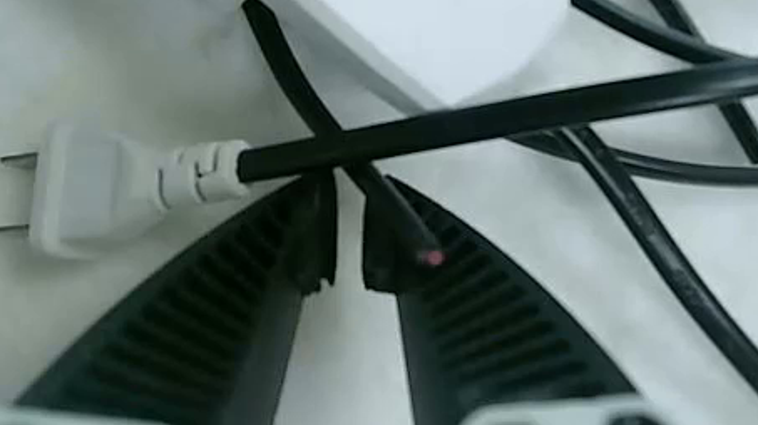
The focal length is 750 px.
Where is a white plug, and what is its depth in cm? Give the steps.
Position in the image: (106, 186)
Endpoints: (116, 246), (128, 138)
Apparent size = sqrt((128 - 116)^2 + (246 - 138)^2) = 109 px
Actual size ≈ 1.9 cm
Distance = focal length * actual size / apparent size = 750 * 1.9 / 109 = 13.1 cm
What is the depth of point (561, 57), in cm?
13.9
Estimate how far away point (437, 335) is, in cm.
9.4
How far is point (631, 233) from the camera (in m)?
0.14
